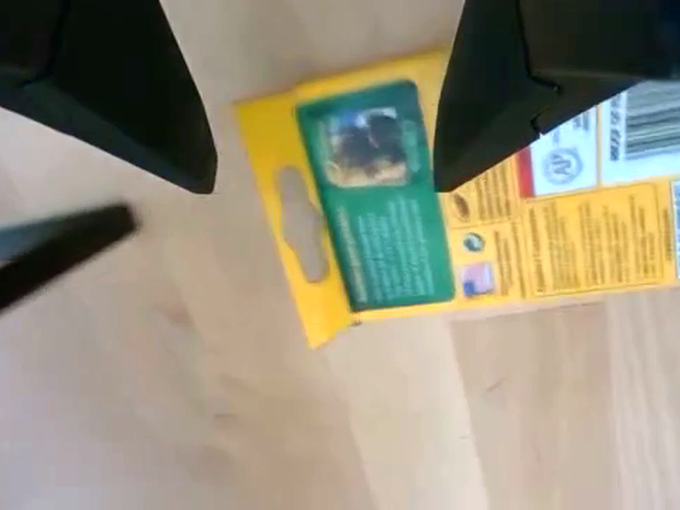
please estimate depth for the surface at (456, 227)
about 12.8 cm
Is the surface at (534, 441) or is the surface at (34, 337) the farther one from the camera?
the surface at (34, 337)
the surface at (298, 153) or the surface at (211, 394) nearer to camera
the surface at (298, 153)
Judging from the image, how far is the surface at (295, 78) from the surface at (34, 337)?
about 16.0 cm
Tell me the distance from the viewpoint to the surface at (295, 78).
about 13.1 cm
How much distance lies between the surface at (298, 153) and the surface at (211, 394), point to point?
about 11.5 cm
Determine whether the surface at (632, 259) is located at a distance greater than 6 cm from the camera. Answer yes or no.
yes
